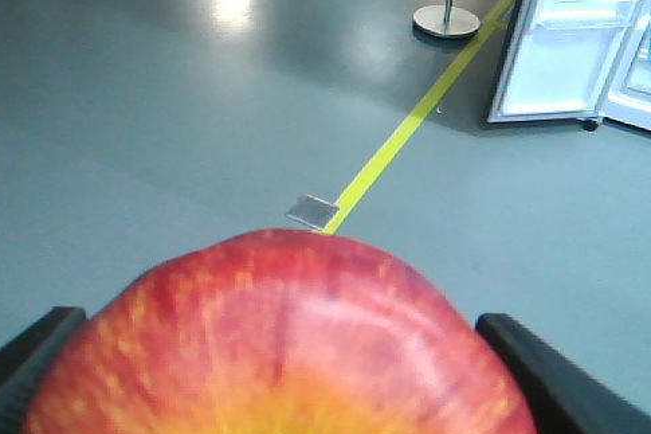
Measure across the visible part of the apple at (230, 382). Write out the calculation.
True span ~ 6.7 cm
Endpoints: (40, 382), (514, 382)
Apparent span = 514 - 40 = 474 px
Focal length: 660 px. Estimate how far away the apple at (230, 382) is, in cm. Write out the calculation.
Depth = focal length * true span / apparent span = 660 * 6.7 / 474 = 9.3 cm
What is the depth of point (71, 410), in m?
0.087
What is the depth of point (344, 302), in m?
0.091
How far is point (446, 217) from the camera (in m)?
1.864
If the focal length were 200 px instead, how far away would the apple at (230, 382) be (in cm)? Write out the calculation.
Depth = focal length * true span / apparent span = 200 * 6.7 / 474 = 2.8 cm
